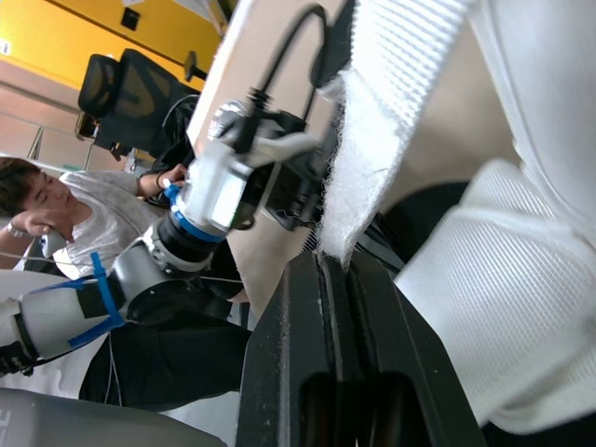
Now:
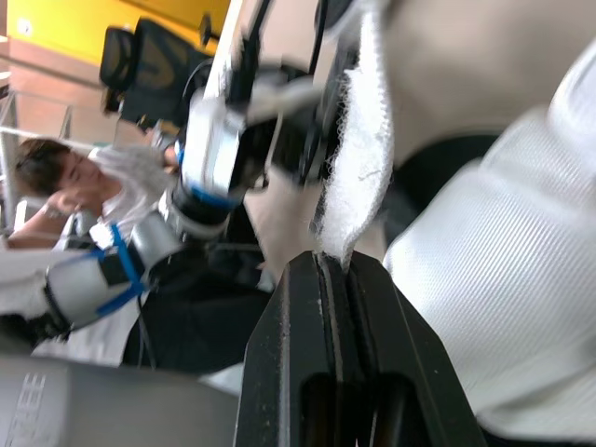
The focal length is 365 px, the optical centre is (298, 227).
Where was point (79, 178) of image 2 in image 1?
[46, 200]
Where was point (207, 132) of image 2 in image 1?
[212, 171]
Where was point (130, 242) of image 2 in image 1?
[112, 273]
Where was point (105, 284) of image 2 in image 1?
[82, 315]
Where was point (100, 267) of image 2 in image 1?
[77, 297]
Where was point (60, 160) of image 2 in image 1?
[28, 180]
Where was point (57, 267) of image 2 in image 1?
[32, 295]
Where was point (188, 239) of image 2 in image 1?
[172, 272]
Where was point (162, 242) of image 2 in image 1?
[145, 274]
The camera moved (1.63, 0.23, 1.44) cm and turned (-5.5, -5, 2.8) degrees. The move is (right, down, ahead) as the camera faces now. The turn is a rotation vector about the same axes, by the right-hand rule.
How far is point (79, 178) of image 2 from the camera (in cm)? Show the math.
In image 1: (46, 200)
Lens distortion: small
Without the rotation = (46, 200) rotated by (5.5, 5, -2.8) degrees = (87, 178)
Parallax in x = 87 - 79 = 8 px, too small to triangulate
Depth by eye ≈ 105.0 cm
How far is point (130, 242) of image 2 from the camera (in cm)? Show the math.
In image 1: (112, 273)
Lens distortion: small
Without the rotation = (112, 273) rotated by (5.5, 5, -2.8) degrees = (153, 244)
Parallax in x = 153 - 130 = 23 px
Pixels from centre = 153 - 298 = -145 px
Depth = (focal length · move right - pixels from centre · move ahead) / parallax = (365 · 1.63 - (-145) · 1.44) / 23 = (594.95 - (-208.8)) / 23 = 803.75 / 23 = 34.9 cm
